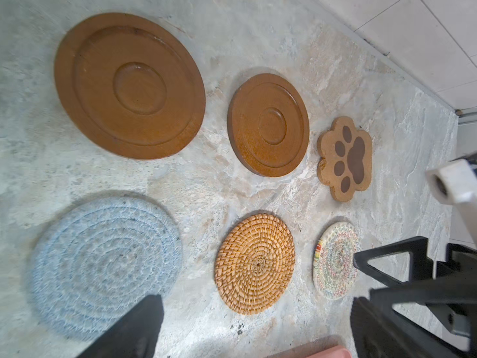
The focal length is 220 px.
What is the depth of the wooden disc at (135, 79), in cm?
17.7
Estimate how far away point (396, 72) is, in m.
0.408
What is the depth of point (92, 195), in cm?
17.7
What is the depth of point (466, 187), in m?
0.183
